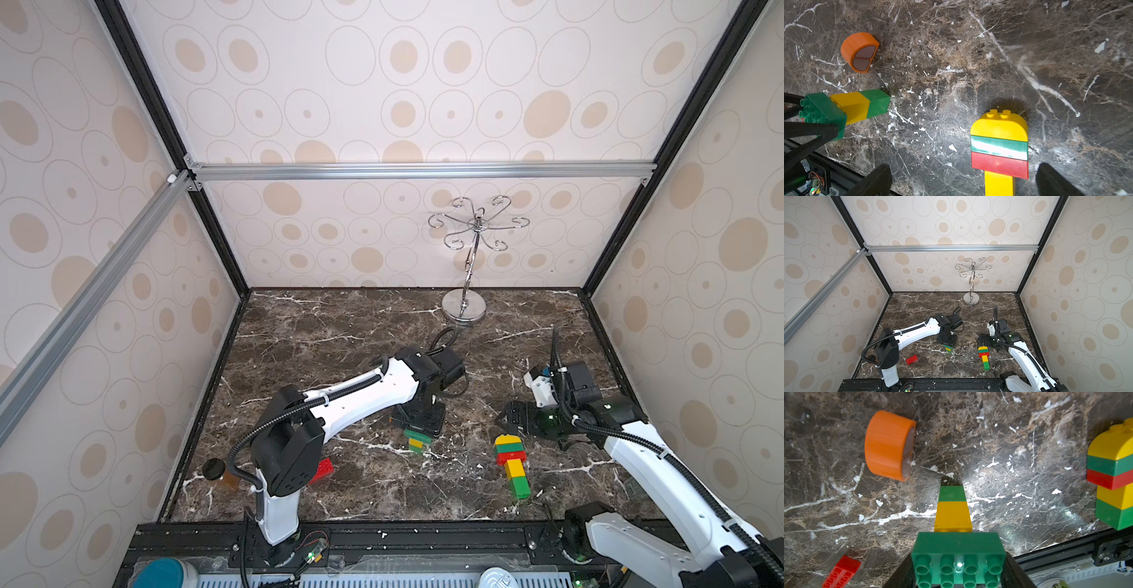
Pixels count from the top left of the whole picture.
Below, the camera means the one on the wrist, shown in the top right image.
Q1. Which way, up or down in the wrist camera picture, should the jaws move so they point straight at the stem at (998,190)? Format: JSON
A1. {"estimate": "down"}

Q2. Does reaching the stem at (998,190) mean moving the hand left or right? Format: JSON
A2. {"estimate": "right"}

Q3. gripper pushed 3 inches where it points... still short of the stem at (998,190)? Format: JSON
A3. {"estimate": false}

